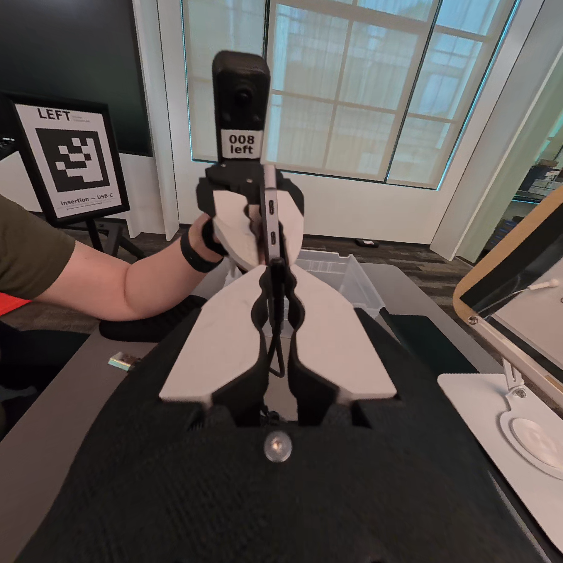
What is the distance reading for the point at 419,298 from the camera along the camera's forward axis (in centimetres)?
63.5

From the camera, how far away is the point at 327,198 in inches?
112.93

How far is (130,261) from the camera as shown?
2.05 m

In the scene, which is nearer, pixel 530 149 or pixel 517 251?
pixel 517 251

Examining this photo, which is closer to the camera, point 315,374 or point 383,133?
point 315,374

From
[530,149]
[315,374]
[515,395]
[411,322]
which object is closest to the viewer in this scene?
[315,374]

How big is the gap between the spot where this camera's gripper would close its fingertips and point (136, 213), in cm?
289.6

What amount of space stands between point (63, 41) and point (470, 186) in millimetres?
3577

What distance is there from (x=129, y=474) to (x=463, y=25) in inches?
147.54

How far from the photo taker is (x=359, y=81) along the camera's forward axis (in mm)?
2389

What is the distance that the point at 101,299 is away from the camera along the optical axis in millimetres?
386

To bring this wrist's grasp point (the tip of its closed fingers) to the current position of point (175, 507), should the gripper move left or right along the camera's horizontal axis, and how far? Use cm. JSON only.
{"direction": "left", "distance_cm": 1.7}

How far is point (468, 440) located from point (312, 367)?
0.04m

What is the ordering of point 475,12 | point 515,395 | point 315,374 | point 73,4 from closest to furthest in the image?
point 315,374
point 515,395
point 73,4
point 475,12

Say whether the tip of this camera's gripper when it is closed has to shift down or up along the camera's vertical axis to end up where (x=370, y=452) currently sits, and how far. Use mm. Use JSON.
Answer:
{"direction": "down", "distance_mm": 42}

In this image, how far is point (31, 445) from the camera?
0.868 ft

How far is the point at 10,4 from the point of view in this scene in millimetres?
898

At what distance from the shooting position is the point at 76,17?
0.94 metres

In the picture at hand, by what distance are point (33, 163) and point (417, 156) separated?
10.965 ft

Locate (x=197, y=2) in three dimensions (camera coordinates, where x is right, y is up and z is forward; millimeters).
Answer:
(-714, 2377, 2014)

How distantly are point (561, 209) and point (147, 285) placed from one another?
586 mm

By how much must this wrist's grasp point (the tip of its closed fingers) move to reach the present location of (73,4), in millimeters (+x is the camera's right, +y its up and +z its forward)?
(-810, 1072, 775)

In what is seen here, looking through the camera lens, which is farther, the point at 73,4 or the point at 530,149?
the point at 530,149

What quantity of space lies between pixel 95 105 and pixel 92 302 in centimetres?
63.4

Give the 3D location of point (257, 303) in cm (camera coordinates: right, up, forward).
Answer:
(-1.0, -0.9, 9.9)

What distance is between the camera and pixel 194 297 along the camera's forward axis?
0.50 metres

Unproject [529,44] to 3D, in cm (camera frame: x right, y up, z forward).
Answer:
(233.6, 223.9, 222.8)
